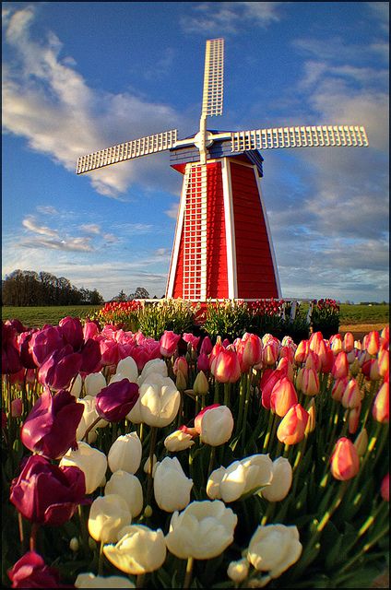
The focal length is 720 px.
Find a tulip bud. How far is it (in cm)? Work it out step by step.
Location: (171, 486)
Opposite edges: (168, 457), (174, 511)
Span in pixels = √((174 − 168)² + (511 − 457)²) = 54 px
Real span ≈ 6.4 cm
Depth = focal length × real span ÷ span in pixels = 720 × 6.4 ÷ 54 = 85.3 cm
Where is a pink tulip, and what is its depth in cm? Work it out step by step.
Location: (47, 491)
Opposite edges: (10, 489), (84, 494)
Span in pixels = √((84 − 10)² + (494 − 489)²) = 74 px
Real span ≈ 7.7 cm
Depth = focal length × real span ÷ span in pixels = 720 × 7.7 ÷ 74 = 74.9 cm
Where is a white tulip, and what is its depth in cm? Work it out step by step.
Location: (201, 530)
Opposite edges: (167, 547), (235, 514)
Span in pixels = √((235 − 167)² + (547 − 514)²) = 76 px
Real span ≈ 8.2 cm
Depth = focal length × real span ÷ span in pixels = 720 × 8.2 ÷ 76 = 77.7 cm
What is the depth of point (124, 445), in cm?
91.6
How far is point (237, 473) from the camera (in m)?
0.848
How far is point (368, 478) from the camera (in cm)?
89.6
